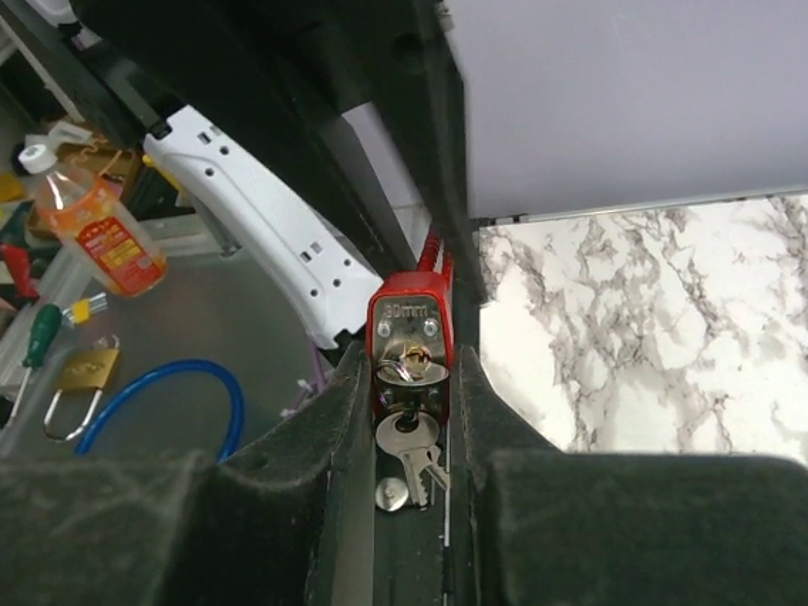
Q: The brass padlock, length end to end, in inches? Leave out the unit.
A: 4.3
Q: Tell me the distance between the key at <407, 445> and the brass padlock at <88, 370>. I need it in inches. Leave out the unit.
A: 25.5
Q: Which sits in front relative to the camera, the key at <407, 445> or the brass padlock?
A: key
